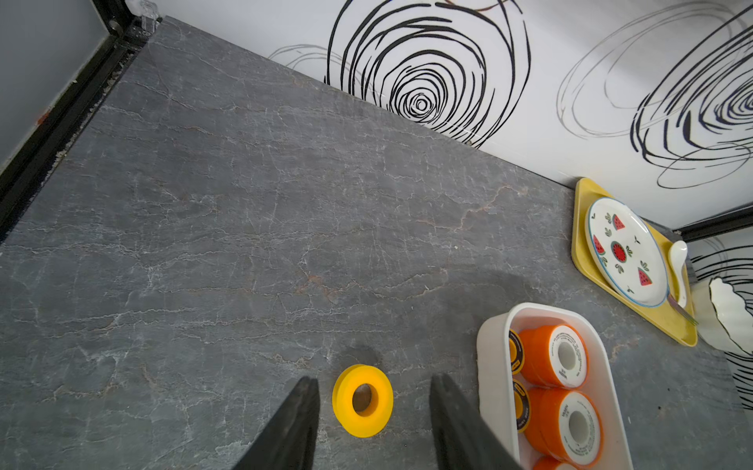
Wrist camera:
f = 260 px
**To approach the orange spool at (x=555, y=366) from its side facing away from the gripper, should you come in from the right or left, in the camera's view?
A. left
B. right**
B

**To slide the orange spool at (x=555, y=366) to the nearest side edge of the photo, which way should it move, right or left?
A. right
B. left**
A

